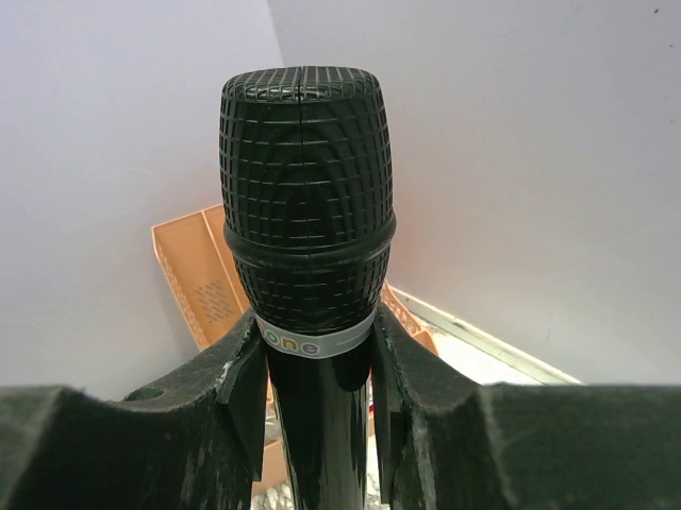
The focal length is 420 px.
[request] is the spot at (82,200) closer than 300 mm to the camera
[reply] nope
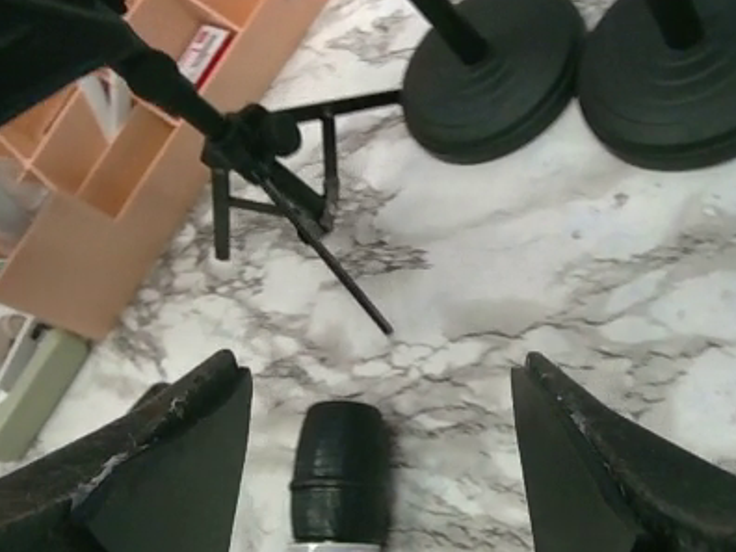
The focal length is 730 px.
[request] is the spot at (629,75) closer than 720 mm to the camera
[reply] yep
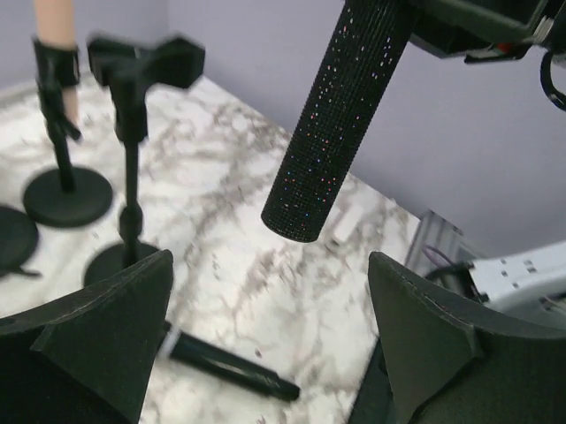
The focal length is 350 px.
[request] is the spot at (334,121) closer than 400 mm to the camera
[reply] yep
